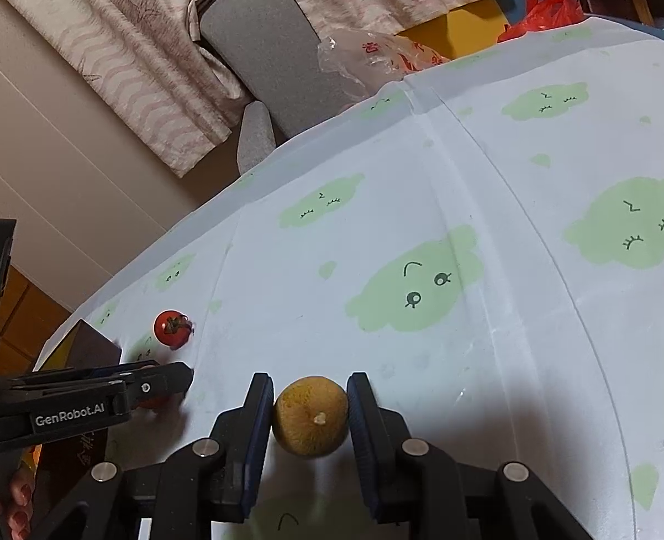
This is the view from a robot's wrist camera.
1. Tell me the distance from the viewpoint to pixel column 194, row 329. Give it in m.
about 0.228 m
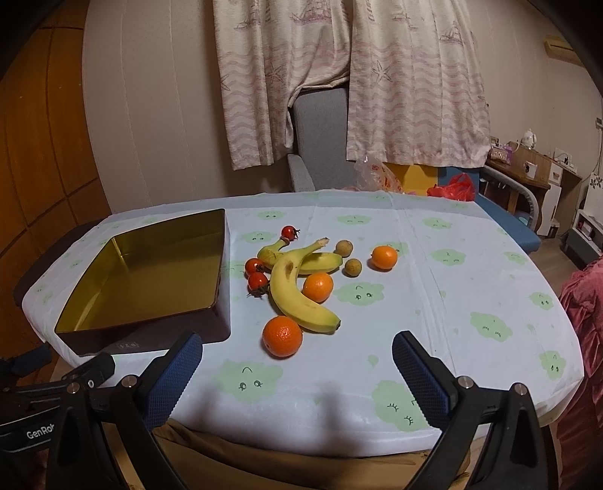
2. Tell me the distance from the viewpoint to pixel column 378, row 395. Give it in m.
about 0.176 m
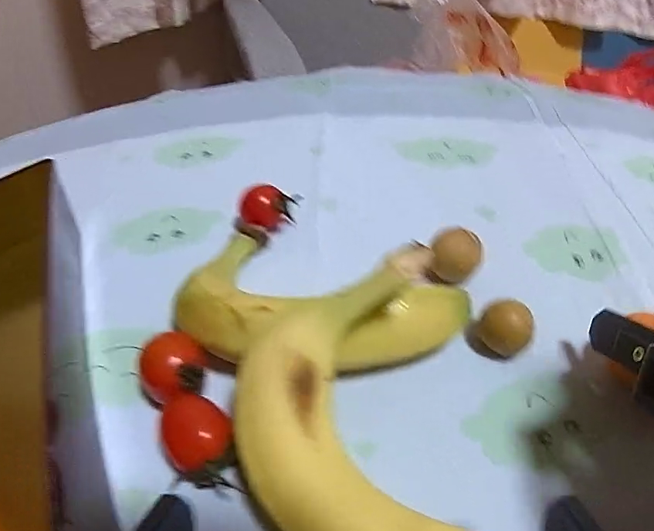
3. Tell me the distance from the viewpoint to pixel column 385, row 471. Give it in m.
about 0.156 m
